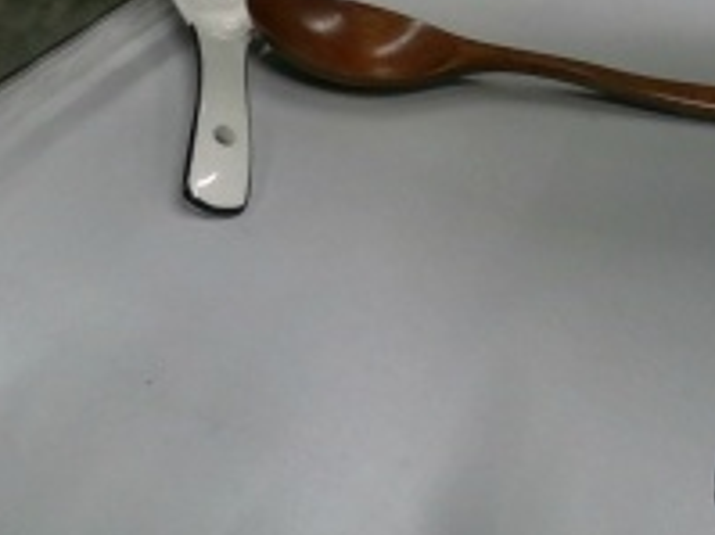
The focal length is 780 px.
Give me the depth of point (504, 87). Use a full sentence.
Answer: From where the picture was taken, point (504, 87) is about 260 mm away.
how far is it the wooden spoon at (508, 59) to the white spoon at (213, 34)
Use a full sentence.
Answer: Taking depth into account, the wooden spoon at (508, 59) and the white spoon at (213, 34) are 91 mm apart.
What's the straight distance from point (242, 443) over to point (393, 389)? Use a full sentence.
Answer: A straight line from point (242, 443) to point (393, 389) would be 36 mm long.
